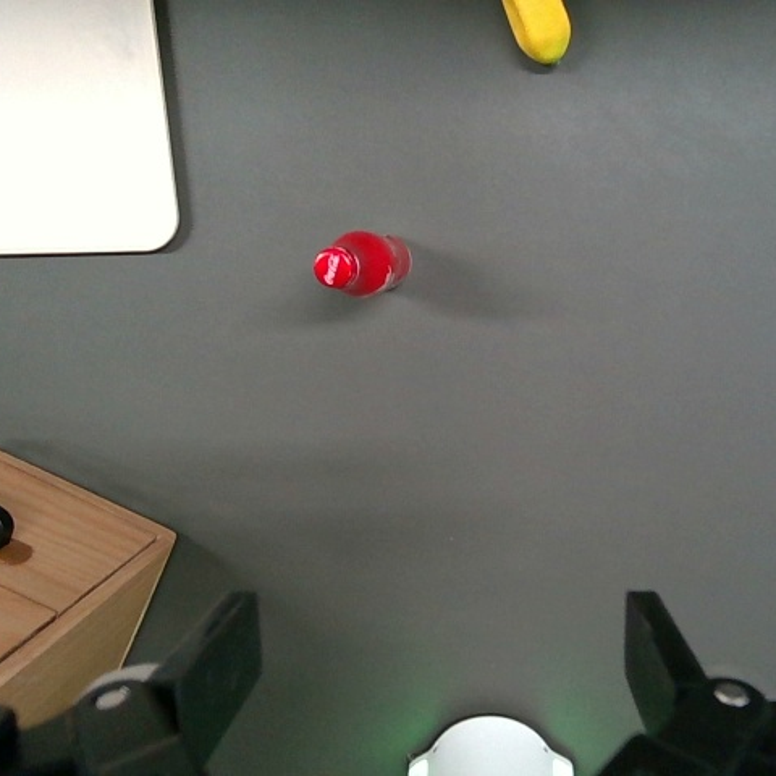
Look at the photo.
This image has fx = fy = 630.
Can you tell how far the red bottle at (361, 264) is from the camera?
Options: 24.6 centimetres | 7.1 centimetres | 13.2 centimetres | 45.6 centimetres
45.6 centimetres
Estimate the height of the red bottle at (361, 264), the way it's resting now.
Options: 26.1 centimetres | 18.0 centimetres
18.0 centimetres
